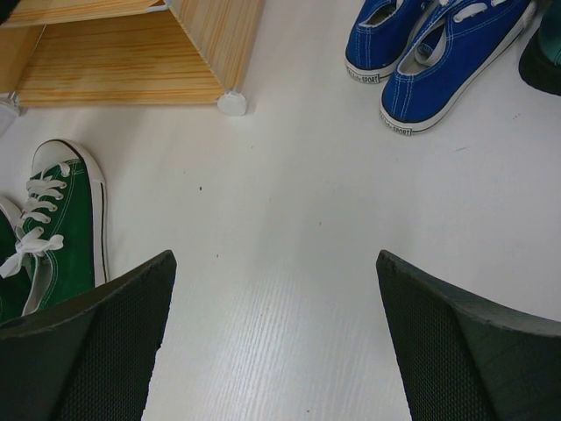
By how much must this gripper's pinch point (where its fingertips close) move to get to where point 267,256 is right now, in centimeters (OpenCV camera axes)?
(-1.0, 2.8, 22.0)

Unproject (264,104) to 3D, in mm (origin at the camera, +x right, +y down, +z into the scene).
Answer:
(-19, -135, 435)

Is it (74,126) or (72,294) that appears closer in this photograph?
(72,294)

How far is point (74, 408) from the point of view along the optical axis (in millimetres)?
77

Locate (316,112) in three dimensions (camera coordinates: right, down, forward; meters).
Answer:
(0.044, -0.118, 0.411)

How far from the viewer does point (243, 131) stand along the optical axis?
16.96 inches

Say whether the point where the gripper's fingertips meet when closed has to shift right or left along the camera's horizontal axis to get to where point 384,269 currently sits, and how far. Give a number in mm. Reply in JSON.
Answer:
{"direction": "right", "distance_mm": 45}

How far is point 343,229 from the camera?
357 mm

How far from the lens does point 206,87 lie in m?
0.448

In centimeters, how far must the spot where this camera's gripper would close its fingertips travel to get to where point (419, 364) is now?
6.9

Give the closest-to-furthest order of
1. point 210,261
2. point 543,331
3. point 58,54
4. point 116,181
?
1. point 543,331
2. point 210,261
3. point 116,181
4. point 58,54

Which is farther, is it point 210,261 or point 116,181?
point 116,181

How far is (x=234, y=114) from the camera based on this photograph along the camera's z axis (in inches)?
17.21

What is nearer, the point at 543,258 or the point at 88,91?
the point at 543,258

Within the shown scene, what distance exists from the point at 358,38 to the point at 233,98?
0.156 meters

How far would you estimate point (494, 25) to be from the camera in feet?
1.131

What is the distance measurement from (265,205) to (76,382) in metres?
0.317

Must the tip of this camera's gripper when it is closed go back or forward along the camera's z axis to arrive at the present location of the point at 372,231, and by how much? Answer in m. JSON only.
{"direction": "forward", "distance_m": 0.199}

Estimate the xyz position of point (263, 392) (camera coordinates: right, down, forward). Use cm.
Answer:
(-1.5, 17.3, 32.5)

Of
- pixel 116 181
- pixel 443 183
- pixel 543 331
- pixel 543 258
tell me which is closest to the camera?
pixel 543 331

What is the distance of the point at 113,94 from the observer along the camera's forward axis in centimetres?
49.3

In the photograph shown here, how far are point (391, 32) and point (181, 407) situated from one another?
0.437 m

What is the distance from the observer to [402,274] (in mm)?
117

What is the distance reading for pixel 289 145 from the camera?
40.6 cm

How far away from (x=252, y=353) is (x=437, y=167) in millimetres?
266

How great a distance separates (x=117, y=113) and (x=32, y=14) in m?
0.153

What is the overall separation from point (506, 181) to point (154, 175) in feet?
1.311
